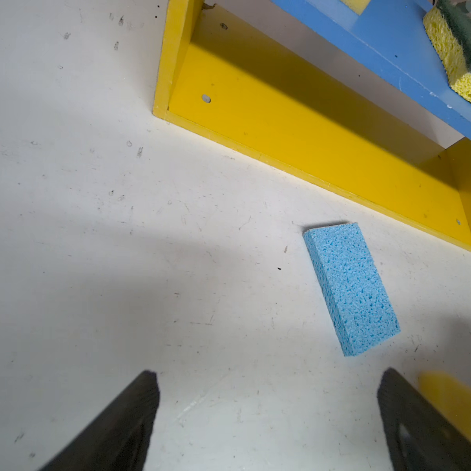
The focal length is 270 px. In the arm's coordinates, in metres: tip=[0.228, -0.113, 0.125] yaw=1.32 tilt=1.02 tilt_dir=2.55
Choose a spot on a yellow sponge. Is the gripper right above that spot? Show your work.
Yellow sponge: pixel (460, 403)
Where the gripper would land: (189, 376)
Gap right in the image: about 0.266 m
Gap up in the image: about -0.025 m
Image right, in the arm's axes = (cos(yaw), sin(yaw)) = (cos(1.32), sin(1.32)) = (0.248, 0.969)
Image up, in the arm's axes = (-sin(yaw), cos(yaw)) = (-0.969, 0.248)
Move = gap right * image right + gap up * image up = 0.266 * (0.248, 0.969) + (-0.025) * (-0.969, 0.248) = (0.090, 0.252) m
Goal = tip + move = (0.228, -0.113) + (0.090, 0.252) = (0.318, 0.139) m
Distance to move = sqrt(0.090^2 + 0.252^2) = 0.268 m
Lined up (within 0.02 m)? 0.268 >= 0.02, so no
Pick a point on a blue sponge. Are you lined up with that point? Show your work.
Blue sponge: pixel (361, 311)
Where the gripper would land: (189, 376)
Gap right in the image: about 0.160 m
Gap up in the image: about 0.052 m
Image right, in the arm's axes = (cos(yaw), sin(yaw)) = (cos(1.32), sin(1.32)) = (0.248, 0.969)
Image up, in the arm's axes = (-sin(yaw), cos(yaw)) = (-0.969, 0.248)
Move = gap right * image right + gap up * image up = 0.160 * (0.248, 0.969) + 0.052 * (-0.969, 0.248) = (-0.011, 0.168) m
Goal = tip + move = (0.228, -0.113) + (-0.011, 0.168) = (0.217, 0.055) m
Distance to move = sqrt((-0.011)^2 + 0.168^2) = 0.168 m
Lined up (within 0.02 m)? 0.168 >= 0.02, so no
